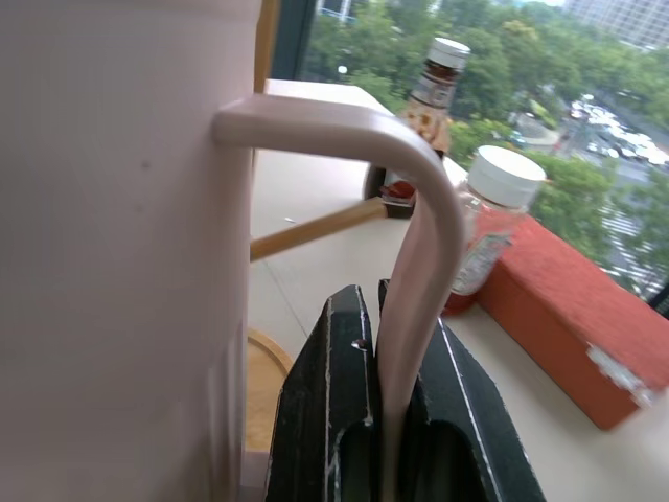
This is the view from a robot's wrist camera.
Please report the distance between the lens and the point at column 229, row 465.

4 inches

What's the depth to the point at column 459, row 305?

14 inches

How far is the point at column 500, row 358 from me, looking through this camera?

13 inches

